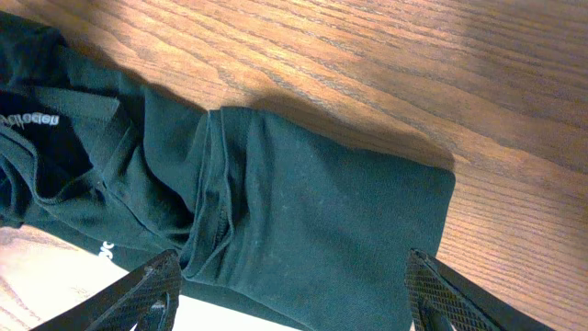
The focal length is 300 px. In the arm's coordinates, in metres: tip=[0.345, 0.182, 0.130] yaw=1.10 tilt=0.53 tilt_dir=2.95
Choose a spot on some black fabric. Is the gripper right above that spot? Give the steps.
Black fabric: pixel (292, 215)
Where the gripper would land: (316, 229)
Error right in the picture ≈ -0.016 m
Error up in the picture ≈ 0.009 m
Picture right, in the arm's axes = (cos(yaw), sin(yaw)) = (cos(1.10), sin(1.10)) = (0.454, 0.891)
Picture up, in the arm's axes = (-sin(yaw), cos(yaw)) = (-0.891, 0.454)
Move = error right × picture right + error up × picture up = -0.016 × (0.454, 0.891) + 0.009 × (-0.891, 0.454) = (-0.015, -0.010) m
New position = tip + move = (0.345, 0.182) + (-0.015, -0.010) = (0.330, 0.172) m
Length of the move = √((-0.015)² + (-0.010)²) = 0.018 m
Lined up (within 0.02 m)? 0.018 < 0.02, so yes
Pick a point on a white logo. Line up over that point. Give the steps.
White logo: pixel (16, 119)
Where the gripper would land: (316, 229)
Error right in the picture ≈ -0.233 m
Error up in the picture ≈ 0.079 m
Picture right, in the arm's axes = (cos(yaw), sin(yaw)) = (cos(1.10), sin(1.10)) = (0.454, 0.891)
Picture up, in the arm's axes = (-sin(yaw), cos(yaw)) = (-0.891, 0.454)
Move = error right × picture right + error up × picture up = -0.233 × (0.454, 0.891) + 0.079 × (-0.891, 0.454) = (-0.176, -0.172) m
New position = tip + move = (0.345, 0.182) + (-0.176, -0.172) = (0.169, 0.010) m
Length of the move = √((-0.176)² + (-0.172)²) = 0.246 m
Lined up before moving (within 0.02 m)? 0.246 ≥ 0.02, so no
